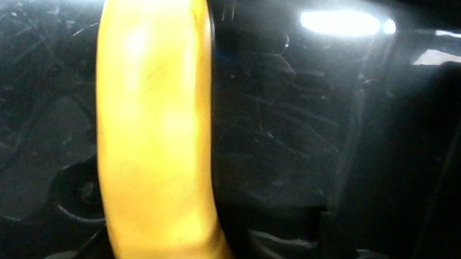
[request] how far the box @ (312, 115) from gripper fingers
Use a full sentence.
[reply] From the fingertips, the distance to the box @ (312, 115) comes to 3.0 inches.
[request] Looking at this wrist-camera photo, should the end effector go up or down to be pointed right at the banana @ (154, 132)? Use a full sentence.
[reply] In the wrist camera frame, the gripper points at the banana @ (154, 132) by going up.
